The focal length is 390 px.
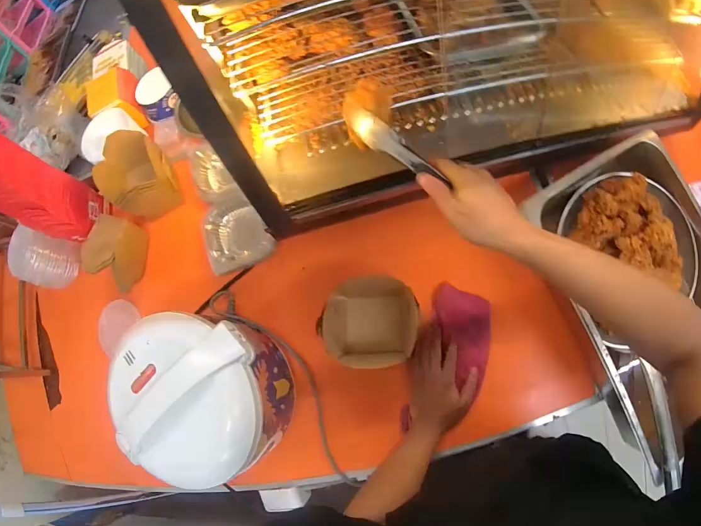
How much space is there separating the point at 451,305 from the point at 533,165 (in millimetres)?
304

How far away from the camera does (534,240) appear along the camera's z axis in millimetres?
332

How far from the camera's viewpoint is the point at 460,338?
608 millimetres

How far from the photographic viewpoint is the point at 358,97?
0.457 metres

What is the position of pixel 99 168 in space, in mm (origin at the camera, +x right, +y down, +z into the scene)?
(-464, -166, 589)

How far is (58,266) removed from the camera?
2.342 feet

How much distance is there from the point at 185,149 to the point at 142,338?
0.444 m

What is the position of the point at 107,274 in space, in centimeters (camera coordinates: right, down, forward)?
(-55.4, 3.3, 75.9)

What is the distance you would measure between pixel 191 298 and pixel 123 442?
1.208 ft

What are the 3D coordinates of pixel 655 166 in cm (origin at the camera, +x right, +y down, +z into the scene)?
(54.3, -16.5, 51.7)

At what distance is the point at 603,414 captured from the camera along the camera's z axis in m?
0.563

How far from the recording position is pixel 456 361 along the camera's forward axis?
600mm

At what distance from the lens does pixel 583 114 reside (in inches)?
20.81

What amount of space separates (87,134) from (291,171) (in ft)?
1.668

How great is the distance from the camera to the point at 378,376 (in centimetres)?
64.5

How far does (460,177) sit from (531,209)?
17.4 cm

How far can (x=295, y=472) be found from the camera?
0.878m
